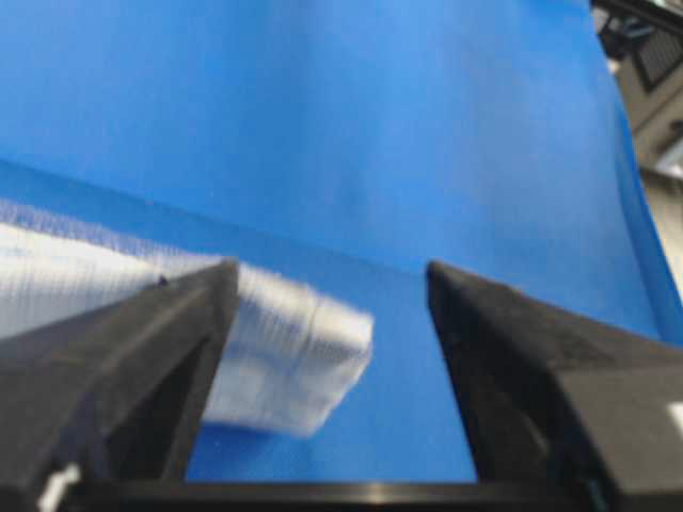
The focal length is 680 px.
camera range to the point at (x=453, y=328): 14 centimeters
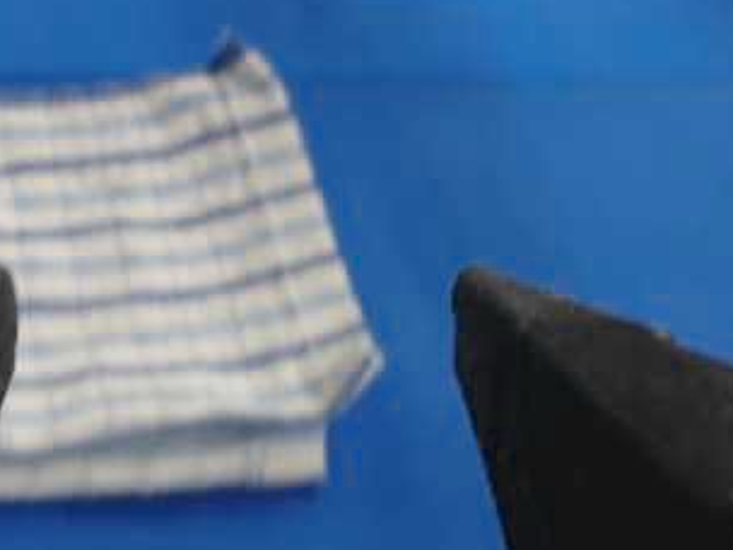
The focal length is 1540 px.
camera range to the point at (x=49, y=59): 47 centimeters
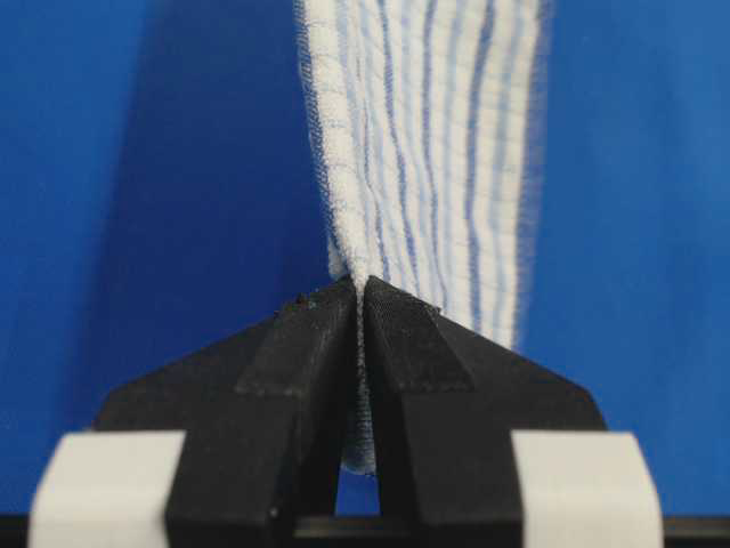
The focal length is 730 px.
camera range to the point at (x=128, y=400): 9 centimeters
